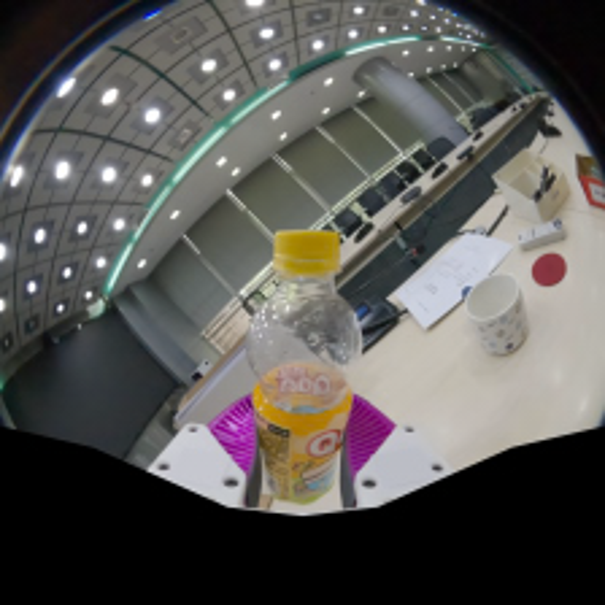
depth difference (point 230,317 farther than point 460,141) - 8.0 ft
depth difference (point 263,282 farther than point 206,149) - 8.1 ft
depth difference (point 347,171 farther than point 120,287) - 4.4 ft
point 474,185 z-depth - 4.8 ft
d(point 206,149, point 230,317) - 11.8 ft
Euclidean point 474,185–point 347,171 - 13.3 ft
